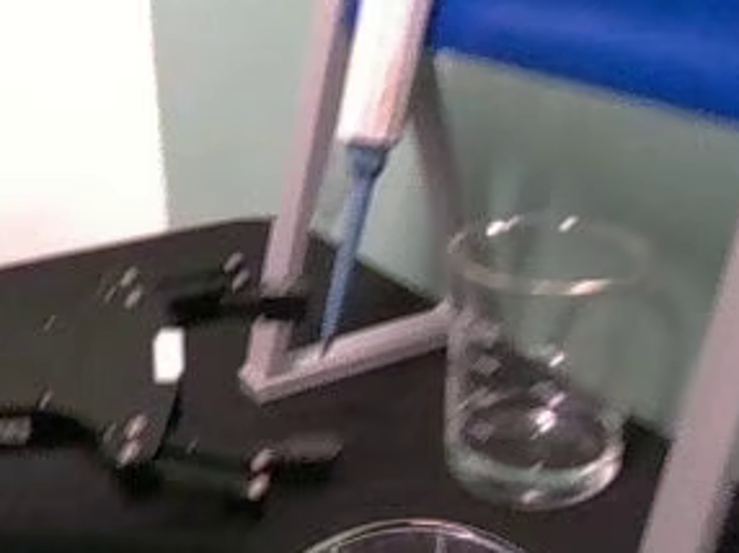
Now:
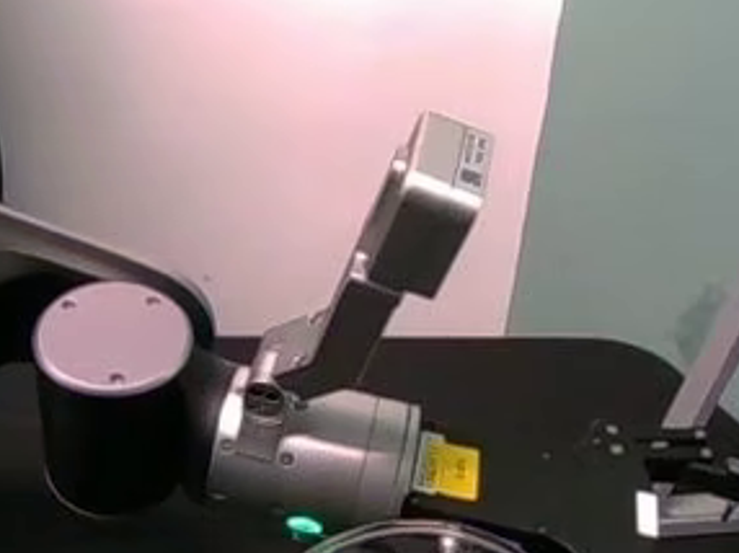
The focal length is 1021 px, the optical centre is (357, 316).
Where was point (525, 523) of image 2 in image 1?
[23, 399]
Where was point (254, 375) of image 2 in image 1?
out of view
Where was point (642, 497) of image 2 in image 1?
[161, 340]
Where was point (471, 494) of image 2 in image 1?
out of view
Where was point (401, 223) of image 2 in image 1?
out of view
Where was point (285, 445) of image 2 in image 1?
out of view
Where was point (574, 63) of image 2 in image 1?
out of view
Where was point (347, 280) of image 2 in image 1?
out of view
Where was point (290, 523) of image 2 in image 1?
out of view
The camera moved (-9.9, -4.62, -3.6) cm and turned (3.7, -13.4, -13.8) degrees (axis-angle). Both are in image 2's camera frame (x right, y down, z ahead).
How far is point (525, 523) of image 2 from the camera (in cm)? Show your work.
In image 1: (23, 399)
Lens distortion: small
Without the rotation = (23, 399) rotated by (-3.7, 13.4, 13.8) degrees = (252, 409)
Parallax in x = 252 - 525 = -273 px
Pixels from centre = 252 - 357 = -105 px
Depth = (focal length · move right - pixels from centre · move ahead) / parallax = (1021 · (-9.9) - (-105) · (-3.6)) / (-273) = (-10107.9 - 378) / (-273) = -10485.9 / (-273) = 38.4 cm
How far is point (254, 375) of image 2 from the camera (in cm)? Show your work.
In image 1: out of view, so can't triangulate
Depth by eye ≈ 36.8 cm
